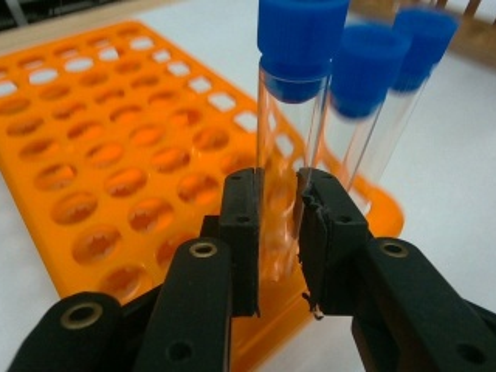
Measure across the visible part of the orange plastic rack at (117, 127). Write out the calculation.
Real size ≈ 12.2 cm
Edge pixels: (16, 199), (239, 90)
Apparent size = √((239 - 16)² + (199 - 90)²) = 248 px
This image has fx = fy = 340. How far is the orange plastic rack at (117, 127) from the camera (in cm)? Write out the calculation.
Depth = focal length · real size / apparent size = 340 · 12.2 / 248 = 16.7 cm
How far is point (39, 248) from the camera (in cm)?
12.6
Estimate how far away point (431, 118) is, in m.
0.256
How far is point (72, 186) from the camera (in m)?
0.143
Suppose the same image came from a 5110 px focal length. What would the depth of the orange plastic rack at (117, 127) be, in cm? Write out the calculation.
Depth = focal length · real size / apparent size = 5110 · 12.2 / 248 = 251.4 cm
